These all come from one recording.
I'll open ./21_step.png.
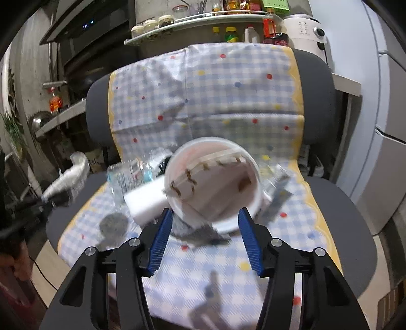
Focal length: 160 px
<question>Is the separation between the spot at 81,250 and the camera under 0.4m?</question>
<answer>Yes.</answer>
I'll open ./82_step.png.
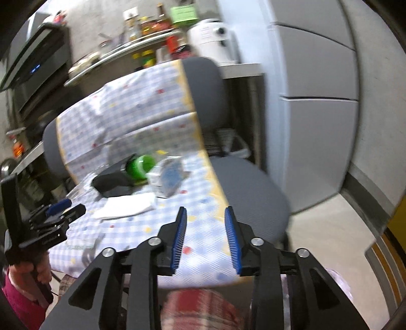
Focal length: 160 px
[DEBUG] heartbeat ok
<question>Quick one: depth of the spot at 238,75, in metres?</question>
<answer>It's about 0.489m away.</answer>
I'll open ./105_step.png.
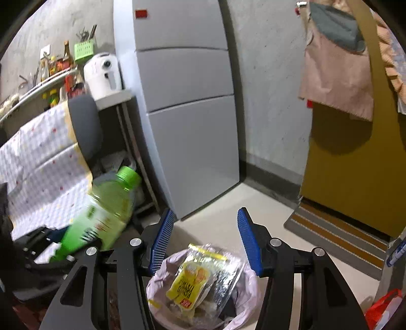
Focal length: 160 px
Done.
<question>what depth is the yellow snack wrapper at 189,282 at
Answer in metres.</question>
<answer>Roughly 0.309m.</answer>
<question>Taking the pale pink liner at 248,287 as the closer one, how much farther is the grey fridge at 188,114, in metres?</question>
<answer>Looks like 0.377m.</answer>
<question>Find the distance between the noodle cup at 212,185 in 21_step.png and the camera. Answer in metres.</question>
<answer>0.259m or so.</answer>
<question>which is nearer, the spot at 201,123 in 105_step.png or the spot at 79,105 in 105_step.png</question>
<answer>The spot at 79,105 in 105_step.png is the nearer one.</answer>
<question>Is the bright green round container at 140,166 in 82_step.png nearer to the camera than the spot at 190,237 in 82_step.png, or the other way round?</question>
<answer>The spot at 190,237 in 82_step.png is closer.</answer>
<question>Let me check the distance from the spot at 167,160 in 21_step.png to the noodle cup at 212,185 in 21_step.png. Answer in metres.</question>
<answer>Roughly 0.128m in a straight line.</answer>
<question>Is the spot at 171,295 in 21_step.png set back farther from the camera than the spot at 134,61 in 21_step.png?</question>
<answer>No.</answer>
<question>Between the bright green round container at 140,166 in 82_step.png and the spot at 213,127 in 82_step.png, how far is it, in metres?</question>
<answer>About 0.256m apart.</answer>
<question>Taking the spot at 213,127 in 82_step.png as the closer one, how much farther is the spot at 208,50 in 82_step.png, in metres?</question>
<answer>Around 0.087m, I think.</answer>
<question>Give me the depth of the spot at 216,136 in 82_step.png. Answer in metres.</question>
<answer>About 0.523m.</answer>
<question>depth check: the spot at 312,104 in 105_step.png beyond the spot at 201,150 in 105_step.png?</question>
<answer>No.</answer>
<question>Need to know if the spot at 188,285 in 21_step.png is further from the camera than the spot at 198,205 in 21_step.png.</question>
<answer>No.</answer>
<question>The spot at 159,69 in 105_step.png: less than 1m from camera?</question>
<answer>Yes.</answer>
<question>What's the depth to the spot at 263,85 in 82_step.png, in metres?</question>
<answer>I'd estimate 0.550m.</answer>
